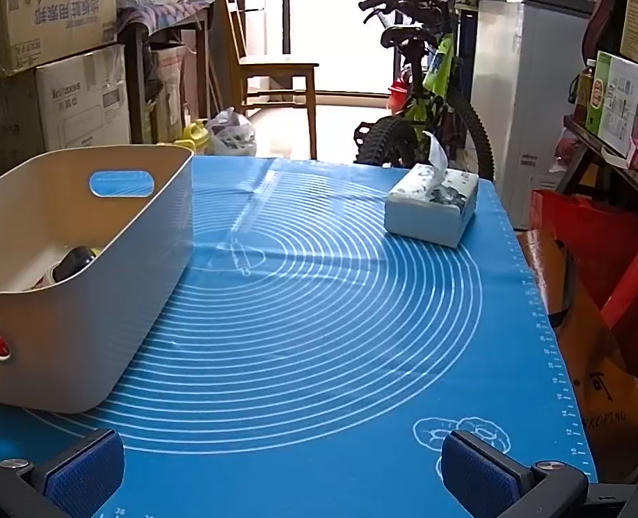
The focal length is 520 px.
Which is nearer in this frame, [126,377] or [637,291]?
[126,377]

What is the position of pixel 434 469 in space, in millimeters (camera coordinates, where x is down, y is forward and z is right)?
(133, 308, 76)

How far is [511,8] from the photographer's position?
146.9 cm

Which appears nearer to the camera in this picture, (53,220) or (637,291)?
(53,220)

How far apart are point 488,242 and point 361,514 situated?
404 millimetres

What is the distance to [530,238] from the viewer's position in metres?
0.83

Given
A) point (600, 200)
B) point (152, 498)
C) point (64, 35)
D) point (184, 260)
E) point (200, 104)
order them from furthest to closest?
point (200, 104) → point (600, 200) → point (64, 35) → point (184, 260) → point (152, 498)

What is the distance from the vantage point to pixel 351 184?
74.8 centimetres

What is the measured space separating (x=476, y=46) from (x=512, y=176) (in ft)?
2.40

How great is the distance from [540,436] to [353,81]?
3.19 metres

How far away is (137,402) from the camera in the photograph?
1.154ft

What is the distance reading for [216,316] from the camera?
0.45 metres

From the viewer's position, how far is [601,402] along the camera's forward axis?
0.71 metres

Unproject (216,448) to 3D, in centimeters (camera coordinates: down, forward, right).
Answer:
(12.3, 32.0, -6.7)

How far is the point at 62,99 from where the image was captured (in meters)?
1.08

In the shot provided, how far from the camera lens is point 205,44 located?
2.02m

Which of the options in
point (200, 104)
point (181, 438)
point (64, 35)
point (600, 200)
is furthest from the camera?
point (200, 104)

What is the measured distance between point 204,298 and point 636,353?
828mm

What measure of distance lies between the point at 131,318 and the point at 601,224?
107.1 centimetres

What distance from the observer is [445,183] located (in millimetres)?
600

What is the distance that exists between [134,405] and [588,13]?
62.61 inches

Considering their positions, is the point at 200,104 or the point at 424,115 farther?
the point at 200,104

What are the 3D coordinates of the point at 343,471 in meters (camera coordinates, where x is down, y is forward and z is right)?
(0.133, 0.306, 0.016)
